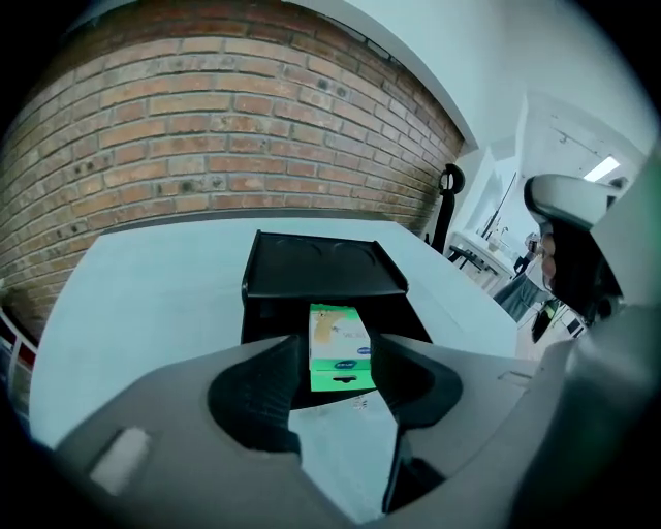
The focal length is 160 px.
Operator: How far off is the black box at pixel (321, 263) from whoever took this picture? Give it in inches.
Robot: 9.5 inches
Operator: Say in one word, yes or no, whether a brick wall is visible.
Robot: Yes
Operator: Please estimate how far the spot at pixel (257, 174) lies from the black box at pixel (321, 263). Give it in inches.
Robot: 15.9 inches
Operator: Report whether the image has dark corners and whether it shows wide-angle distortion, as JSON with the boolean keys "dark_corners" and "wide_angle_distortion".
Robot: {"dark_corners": true, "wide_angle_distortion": true}
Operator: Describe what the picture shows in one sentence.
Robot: A gripper with black fingers reaches toward a small green and white package at an open black box on a white table, with a brick wall behind it.
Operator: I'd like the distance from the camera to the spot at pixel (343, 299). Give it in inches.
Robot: 7.9 inches
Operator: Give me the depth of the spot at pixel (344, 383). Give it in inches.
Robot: 5.5 inches
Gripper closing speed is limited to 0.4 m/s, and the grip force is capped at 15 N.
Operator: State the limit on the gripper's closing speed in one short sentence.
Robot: The gripper's closing speed is limited to 0.4 m/s.
